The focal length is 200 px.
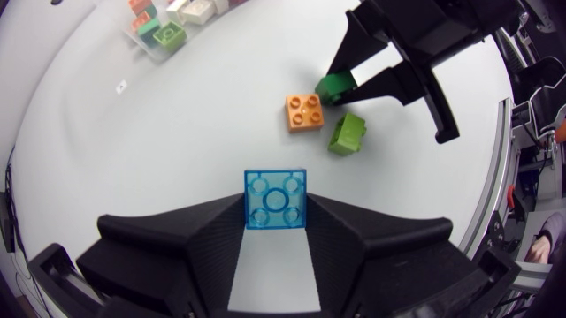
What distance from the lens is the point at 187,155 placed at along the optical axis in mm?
189

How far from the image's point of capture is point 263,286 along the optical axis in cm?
16.4

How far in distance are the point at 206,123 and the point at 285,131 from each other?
8.1 cm

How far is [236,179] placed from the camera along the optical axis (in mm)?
186

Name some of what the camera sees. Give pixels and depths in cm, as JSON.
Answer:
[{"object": "translucent blue brick", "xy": [275, 199], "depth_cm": 9.9}]

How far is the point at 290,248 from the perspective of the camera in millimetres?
173

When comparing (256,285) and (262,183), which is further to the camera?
(256,285)

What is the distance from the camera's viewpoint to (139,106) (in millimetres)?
200

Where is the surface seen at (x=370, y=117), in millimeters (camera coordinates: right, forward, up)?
(105, 201, 29)

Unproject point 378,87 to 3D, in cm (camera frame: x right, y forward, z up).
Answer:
(7.9, 13.4, 4.3)

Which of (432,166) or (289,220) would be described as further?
(432,166)

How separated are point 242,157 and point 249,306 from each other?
16.0cm

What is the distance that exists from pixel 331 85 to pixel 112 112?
0.266 meters

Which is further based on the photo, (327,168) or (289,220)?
(327,168)

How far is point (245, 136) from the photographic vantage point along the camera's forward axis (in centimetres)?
19.4

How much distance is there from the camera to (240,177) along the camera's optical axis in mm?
186

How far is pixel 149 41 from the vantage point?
0.178 metres

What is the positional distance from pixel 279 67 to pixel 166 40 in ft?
0.455
